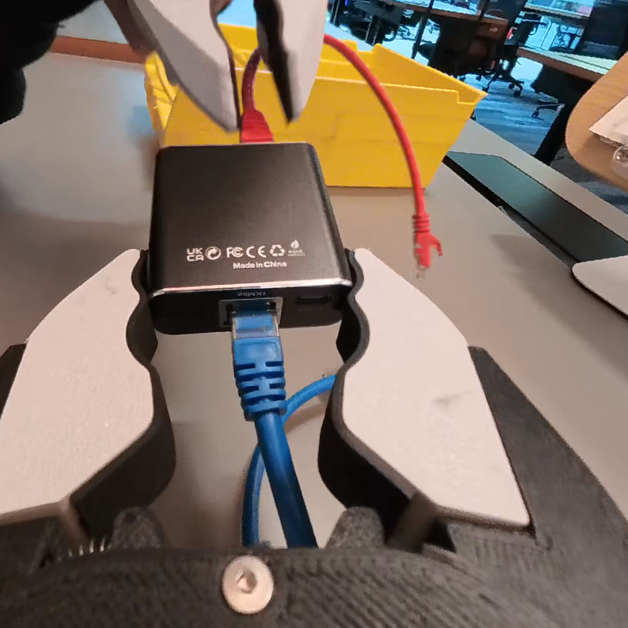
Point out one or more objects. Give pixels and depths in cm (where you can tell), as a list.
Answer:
- document stand (605, 104): 35.2 cm
- yellow bin (373, 113)
- small black box (248, 219): 11.4 cm

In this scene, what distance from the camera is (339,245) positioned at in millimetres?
116

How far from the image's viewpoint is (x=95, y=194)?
320 millimetres

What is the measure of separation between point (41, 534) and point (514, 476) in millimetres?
69

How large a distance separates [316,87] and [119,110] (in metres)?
0.269

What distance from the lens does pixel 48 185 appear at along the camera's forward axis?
31.3cm

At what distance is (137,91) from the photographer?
1.731ft

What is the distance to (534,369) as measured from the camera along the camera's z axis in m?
0.296

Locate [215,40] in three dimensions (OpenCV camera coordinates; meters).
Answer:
(-0.032, -0.087, 0.127)

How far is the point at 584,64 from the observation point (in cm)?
185.9

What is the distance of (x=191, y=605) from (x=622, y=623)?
50mm

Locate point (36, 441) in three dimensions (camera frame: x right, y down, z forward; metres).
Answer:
(-0.046, 0.020, 0.065)

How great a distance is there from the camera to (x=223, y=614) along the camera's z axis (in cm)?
4.9

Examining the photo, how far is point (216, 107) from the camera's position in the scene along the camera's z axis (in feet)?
0.440
